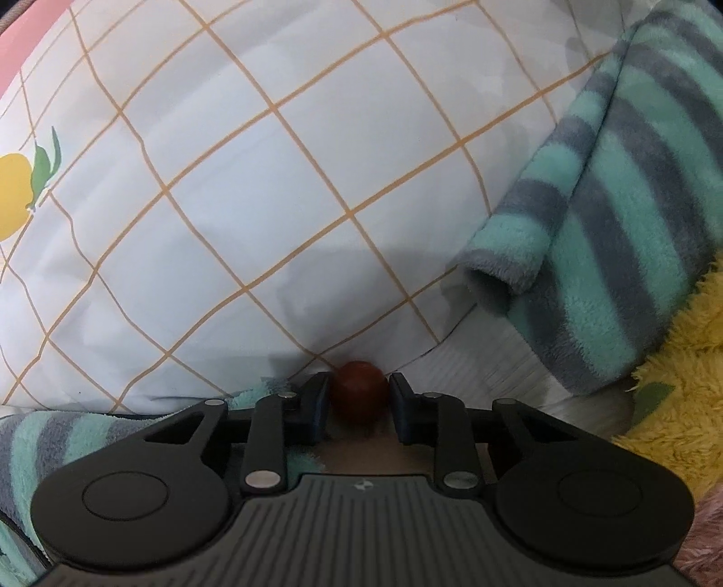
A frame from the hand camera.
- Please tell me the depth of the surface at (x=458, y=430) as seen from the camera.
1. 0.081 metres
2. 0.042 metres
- 1. 0.081 metres
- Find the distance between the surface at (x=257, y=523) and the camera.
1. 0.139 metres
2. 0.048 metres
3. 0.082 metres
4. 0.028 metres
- 2. 0.048 metres
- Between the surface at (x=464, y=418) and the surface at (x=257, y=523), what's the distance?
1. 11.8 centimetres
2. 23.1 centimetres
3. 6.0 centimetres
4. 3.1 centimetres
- 3. 6.0 centimetres
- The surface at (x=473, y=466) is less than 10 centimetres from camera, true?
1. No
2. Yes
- 2. Yes
